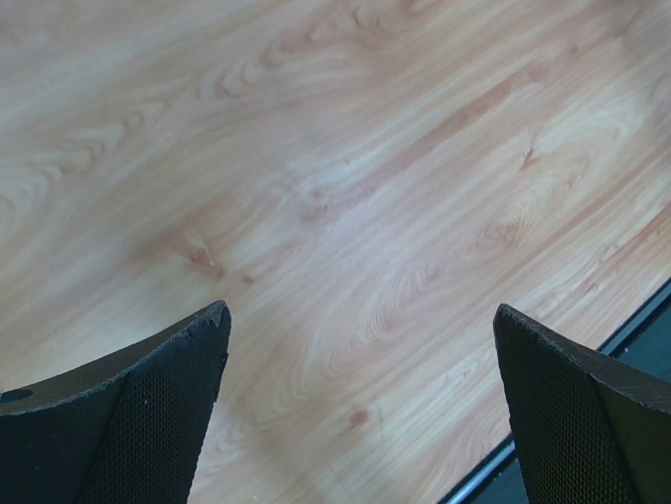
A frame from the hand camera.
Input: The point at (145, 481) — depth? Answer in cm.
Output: The camera is 9.3 cm from the point at (145, 481).
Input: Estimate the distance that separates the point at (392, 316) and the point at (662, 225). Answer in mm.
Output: Close to 318 mm.
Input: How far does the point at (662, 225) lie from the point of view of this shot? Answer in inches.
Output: 17.7 in, roughly.
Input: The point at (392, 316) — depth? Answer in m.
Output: About 0.360 m.
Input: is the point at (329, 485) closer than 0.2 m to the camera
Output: nope
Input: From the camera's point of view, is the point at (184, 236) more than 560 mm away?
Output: nope
